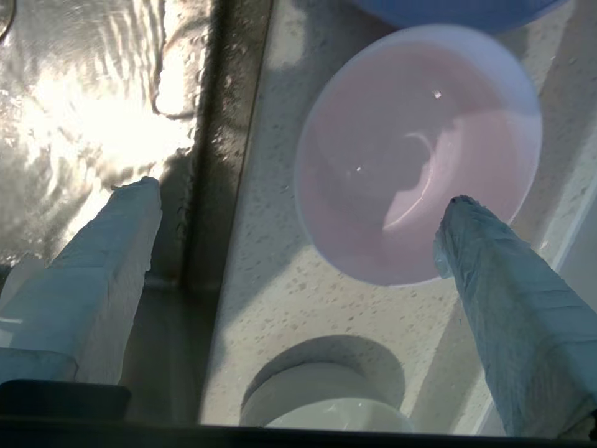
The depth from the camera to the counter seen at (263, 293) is 24.3 centimeters.
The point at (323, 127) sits 21.0 centimeters from the camera.
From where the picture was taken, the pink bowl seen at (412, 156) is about 23.2 centimeters away.
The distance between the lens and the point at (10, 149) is 37.0 centimeters.
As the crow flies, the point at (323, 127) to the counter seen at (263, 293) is 10.3 centimeters.
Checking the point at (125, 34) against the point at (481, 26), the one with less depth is the point at (481, 26).
